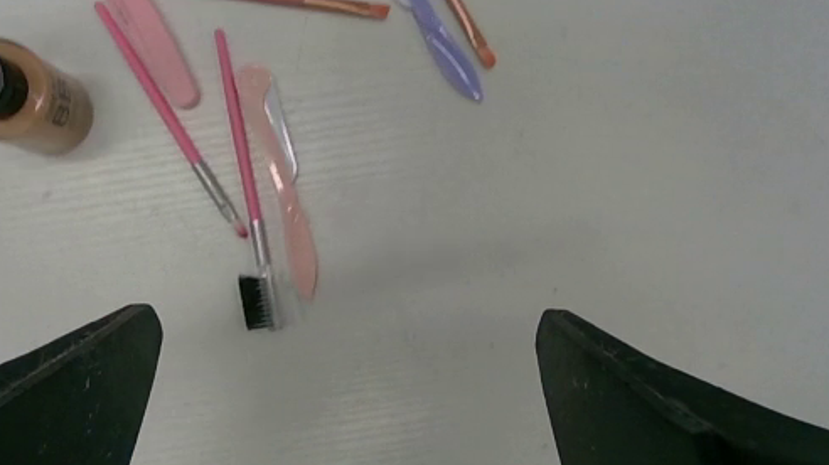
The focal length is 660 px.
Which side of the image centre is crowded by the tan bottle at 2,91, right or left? left
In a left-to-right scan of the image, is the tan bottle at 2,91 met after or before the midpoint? before
